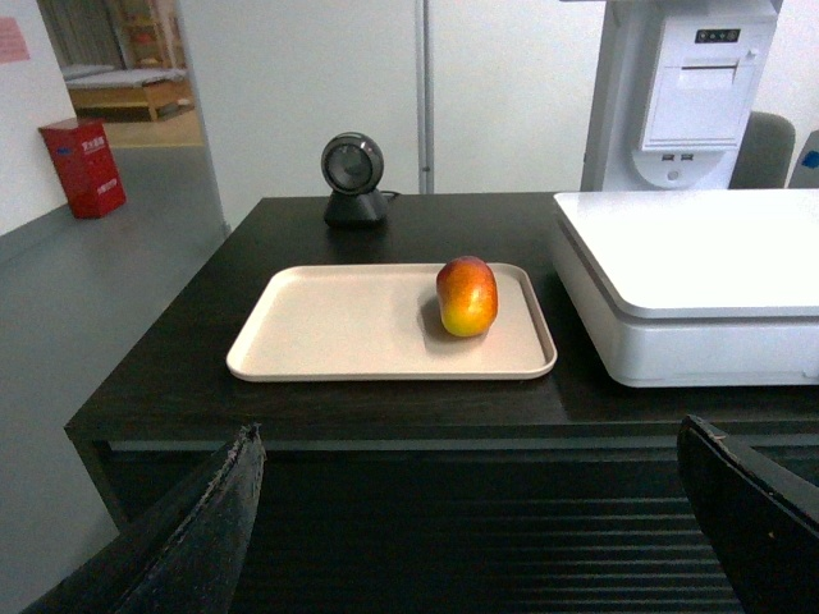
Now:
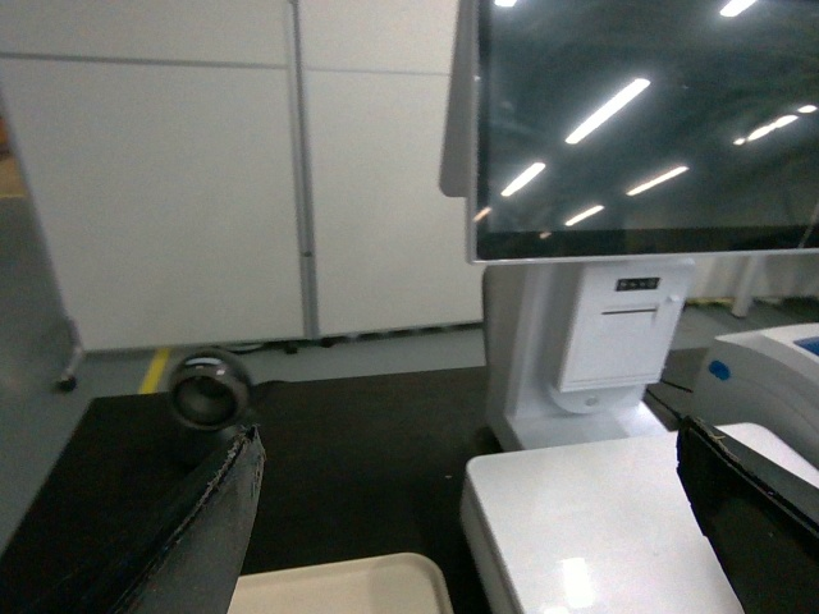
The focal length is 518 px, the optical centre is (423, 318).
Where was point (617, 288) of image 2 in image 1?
[697, 40]
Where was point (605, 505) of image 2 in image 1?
[671, 213]
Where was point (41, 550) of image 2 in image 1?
[236, 256]
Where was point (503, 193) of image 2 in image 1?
out of view
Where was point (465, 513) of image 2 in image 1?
[551, 237]
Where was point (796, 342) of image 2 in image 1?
out of view
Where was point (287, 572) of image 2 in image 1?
[407, 269]
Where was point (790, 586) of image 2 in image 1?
on the gripper
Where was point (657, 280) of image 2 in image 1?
[737, 32]
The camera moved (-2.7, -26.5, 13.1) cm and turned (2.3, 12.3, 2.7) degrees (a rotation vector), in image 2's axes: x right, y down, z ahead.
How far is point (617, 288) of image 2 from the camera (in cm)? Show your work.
Match in image 1: (697, 40)
Lens distortion: small
Without the rotation = (697, 40) rotated by (-2.3, -12.3, -2.7) degrees = (552, 78)
Parallax in y = 78 - 288 = -210 px
Pixels from centre = 78 - 318 = -240 px
Depth = (focal length · move down - pixels from centre · move ahead) / parallax = (518 · (-26.5) - (-240) · 13.1) / (-210) = (-13727 - (-3144)) / (-210) = -10583 / (-210) = 50.4 cm
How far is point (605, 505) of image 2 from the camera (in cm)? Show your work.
Match in image 1: (671, 213)
Lens distortion: small
Without the rotation = (671, 213) rotated by (-2.3, -12.3, -2.7) degrees = (540, 233)
Parallax in y = 233 - 505 = -272 px
Pixels from centre = 233 - 318 = -85 px
Depth = (focal length · move down - pixels from centre · move ahead) / parallax = (518 · (-26.5) - (-85) · 13.1) / (-272) = (-13727 - (-1113.5)) / (-272) = -12613.5 / (-272) = 46.4 cm
